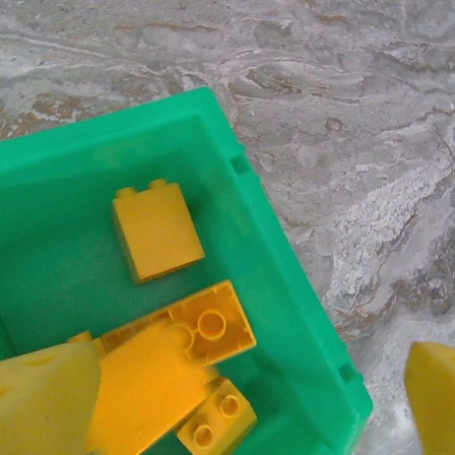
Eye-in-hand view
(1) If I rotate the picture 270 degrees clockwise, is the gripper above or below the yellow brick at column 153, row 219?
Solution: above
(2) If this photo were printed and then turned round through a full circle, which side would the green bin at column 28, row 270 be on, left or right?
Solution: left
